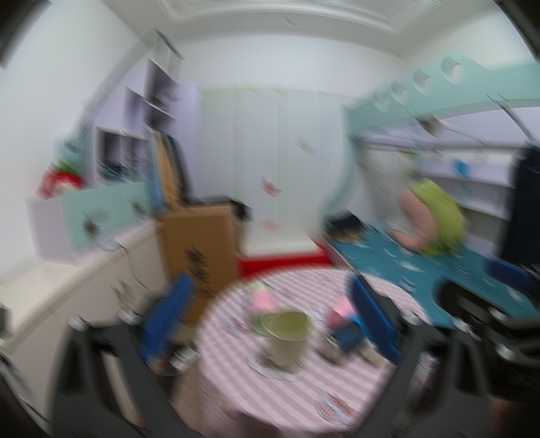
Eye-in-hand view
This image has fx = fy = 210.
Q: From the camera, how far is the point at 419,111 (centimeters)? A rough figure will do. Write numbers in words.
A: eighty centimetres
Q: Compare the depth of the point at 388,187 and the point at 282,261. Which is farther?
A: the point at 388,187
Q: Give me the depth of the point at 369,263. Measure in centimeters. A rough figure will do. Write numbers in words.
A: one hundred twenty-six centimetres
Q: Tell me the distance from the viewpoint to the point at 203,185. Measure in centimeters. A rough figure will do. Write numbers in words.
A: one hundred eighty centimetres
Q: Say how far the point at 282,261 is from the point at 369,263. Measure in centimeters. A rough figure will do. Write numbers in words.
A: sixty-seven centimetres
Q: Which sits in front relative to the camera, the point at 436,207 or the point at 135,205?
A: the point at 135,205
